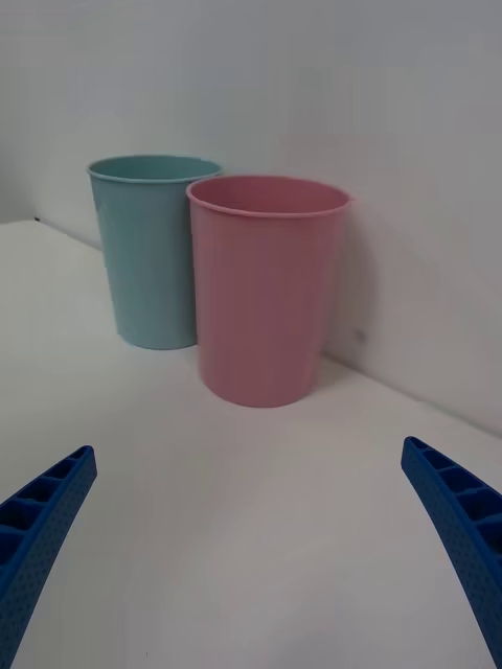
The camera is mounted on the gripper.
The distance between the camera and pixel (18, 171) comes out to 964 millimetres.
The distance between the camera and pixel (206, 135) comes out to 546 millimetres.
The distance between the camera and the pink bin near (266, 292) comes out to 386 millimetres.
The distance between the camera and the light blue bin near (153, 250) comes out to 475 millimetres.
The distance between the camera and pixel (119, 395) comes out to 475 millimetres.
The distance between the camera and pixel (372, 560) comes out to 321 millimetres.
Pixel (450, 402) appears at a camera distance of 468 millimetres.
The photo places pixel (398, 431) at a depth of 443 millimetres.
